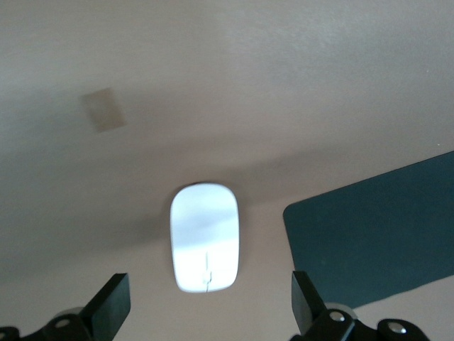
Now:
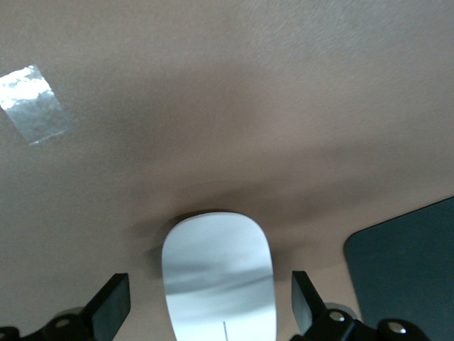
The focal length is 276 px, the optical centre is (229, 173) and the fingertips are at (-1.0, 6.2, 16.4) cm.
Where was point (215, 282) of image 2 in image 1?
[204, 225]
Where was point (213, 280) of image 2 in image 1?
[203, 223]
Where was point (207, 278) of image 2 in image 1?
[198, 222]
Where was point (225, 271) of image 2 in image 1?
[210, 219]
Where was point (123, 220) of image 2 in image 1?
[147, 185]
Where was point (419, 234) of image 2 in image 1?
[329, 208]
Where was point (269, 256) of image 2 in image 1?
[237, 213]
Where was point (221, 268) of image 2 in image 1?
[207, 217]
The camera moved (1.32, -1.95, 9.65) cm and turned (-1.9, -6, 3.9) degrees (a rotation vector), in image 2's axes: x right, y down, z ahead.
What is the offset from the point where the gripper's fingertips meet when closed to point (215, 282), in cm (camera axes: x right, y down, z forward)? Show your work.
Same point in image 1: (204, 225)
Lens distortion: small
With the camera's turn undone = (204, 225) rotated by (1.9, 6, -3.9) degrees = (236, 216)
Parallax in y = 216 - 282 = -66 px
Pixels from centre = 216 - 173 = 43 px
Depth = (focal length * move down - pixels from centre * move ahead) / parallax = (276 * (-1.95) - 43 * 9.65) / (-66) = (-538.2 - 414.95) / (-66) = -953.15 / (-66) = 14.4 cm
Right of the camera = (x - centre x) * depth / focal length = (215 - 229) * 14.4 / 276 = -0.7 cm
Down from the camera = (y - centre y) * depth / focal length = (282 - 173) * 14.4 / 276 = 5.7 cm
From the fingertips = (right, down, depth) - fingertips = (-0.7, 5.7, 14.4) - (-1.0, 6.2, 16.4) = (0.3, -0.5, -2.0) cm
If I closed now, would that point be between the fingertips? yes
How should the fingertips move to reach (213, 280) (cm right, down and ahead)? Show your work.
Same point in image 1: (203, 223)
Lens distortion: small
With the camera's turn undone = (203, 223) rotated by (1.9, 6, -3.9) degrees = (235, 214)
Parallax in y = 214 - 280 = -66 px
Pixels from centre = 214 - 173 = 41 px
Depth = (focal length * move down - pixels from centre * move ahead) / parallax = (276 * (-1.95) - 41 * 9.65) / (-66) = (-538.2 - 395.65) / (-66) = -933.85 / (-66) = 14.1 cm
Right of the camera = (x - centre x) * depth / focal length = (213 - 229) * 14.1 / 276 = -0.8 cm
Down from the camera = (y - centre y) * depth / focal length = (280 - 173) * 14.1 / 276 = 5.5 cm
From the fingertips = (right, down, depth) - fingertips = (-0.8, 5.5, 14.1) - (-1.0, 6.2, 16.4) = (0.2, -0.7, -2.3) cm
If I closed now, would that point be between the fingertips? yes
